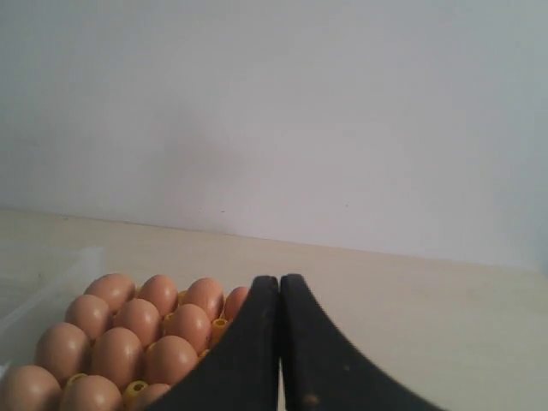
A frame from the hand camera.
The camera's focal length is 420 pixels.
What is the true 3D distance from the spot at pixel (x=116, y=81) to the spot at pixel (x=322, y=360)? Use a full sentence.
The real-world distance between the spot at pixel (x=116, y=81) and the spot at pixel (x=322, y=360) is approximately 67.3 cm.
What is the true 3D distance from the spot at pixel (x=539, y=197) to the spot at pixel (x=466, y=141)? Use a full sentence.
The real-world distance between the spot at pixel (x=539, y=197) and the spot at pixel (x=466, y=141) is approximately 15.1 cm.
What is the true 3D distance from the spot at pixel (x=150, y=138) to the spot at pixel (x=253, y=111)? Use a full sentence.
The real-world distance between the spot at pixel (x=150, y=138) and the spot at pixel (x=253, y=111) is approximately 17.8 cm.
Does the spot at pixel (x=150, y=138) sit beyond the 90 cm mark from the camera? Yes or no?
No
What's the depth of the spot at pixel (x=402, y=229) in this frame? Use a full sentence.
The distance between the lens and the spot at pixel (x=402, y=229) is 71.3 cm.
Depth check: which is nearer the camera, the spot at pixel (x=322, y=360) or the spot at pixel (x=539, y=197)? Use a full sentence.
In this photo, of the spot at pixel (x=322, y=360) and the spot at pixel (x=539, y=197), the one closer to the camera is the spot at pixel (x=322, y=360).
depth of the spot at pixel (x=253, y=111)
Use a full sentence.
The camera sees the spot at pixel (x=253, y=111) at a depth of 66.3 cm.
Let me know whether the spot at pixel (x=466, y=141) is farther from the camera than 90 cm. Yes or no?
No
